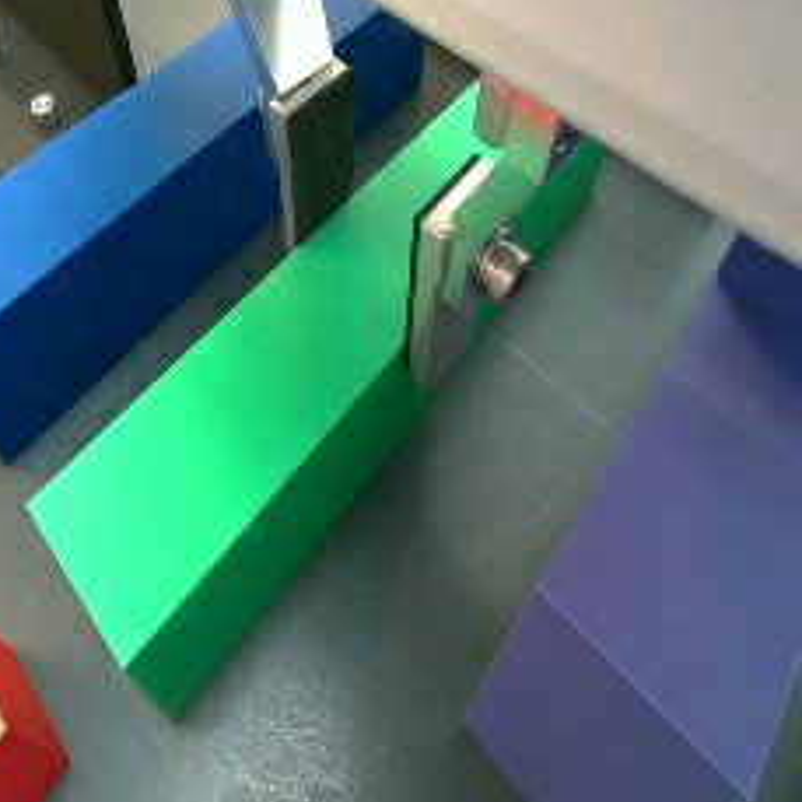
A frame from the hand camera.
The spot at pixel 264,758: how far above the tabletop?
Roughly 0.0 centimeters
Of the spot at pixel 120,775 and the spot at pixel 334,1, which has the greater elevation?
The spot at pixel 334,1
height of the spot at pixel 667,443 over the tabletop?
Roughly 6.6 centimeters
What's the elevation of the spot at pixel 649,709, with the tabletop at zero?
Roughly 6.5 centimeters
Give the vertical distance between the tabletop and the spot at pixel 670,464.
Roughly 6.6 centimeters
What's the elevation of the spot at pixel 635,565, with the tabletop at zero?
Roughly 6.6 centimeters
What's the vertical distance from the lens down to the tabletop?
Roughly 14.0 centimeters
